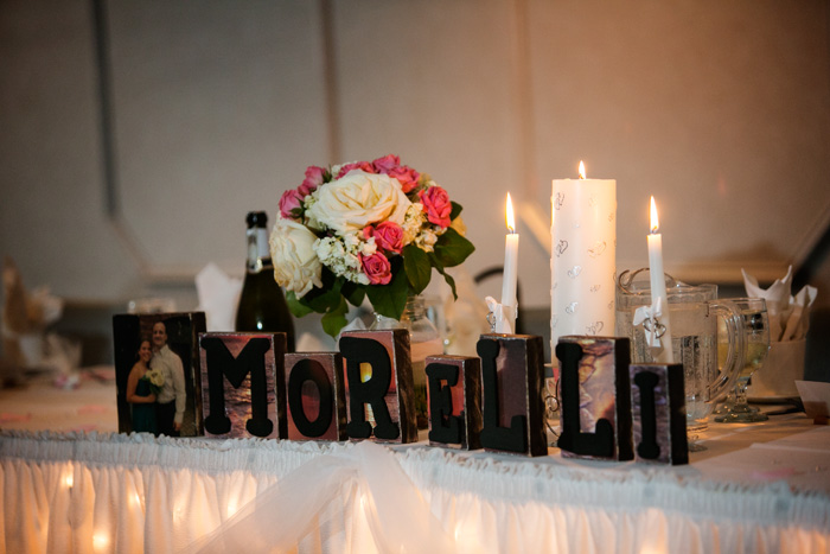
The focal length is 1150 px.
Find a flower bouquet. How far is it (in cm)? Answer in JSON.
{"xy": [364, 240], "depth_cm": 144.7}
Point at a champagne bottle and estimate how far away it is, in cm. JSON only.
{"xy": [262, 287], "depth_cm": 171.4}
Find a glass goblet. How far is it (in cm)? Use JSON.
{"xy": [752, 358], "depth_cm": 146.8}
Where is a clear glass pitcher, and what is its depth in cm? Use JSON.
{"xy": [687, 338], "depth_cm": 135.9}
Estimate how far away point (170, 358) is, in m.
1.514
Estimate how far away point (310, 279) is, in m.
1.480
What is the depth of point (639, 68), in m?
2.080
